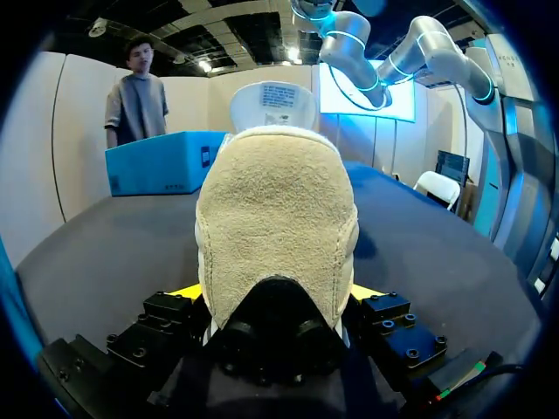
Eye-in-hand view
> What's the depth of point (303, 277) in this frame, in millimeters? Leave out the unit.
73
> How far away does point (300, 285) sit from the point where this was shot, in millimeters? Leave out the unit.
70
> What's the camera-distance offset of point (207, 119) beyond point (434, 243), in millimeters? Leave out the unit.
2151
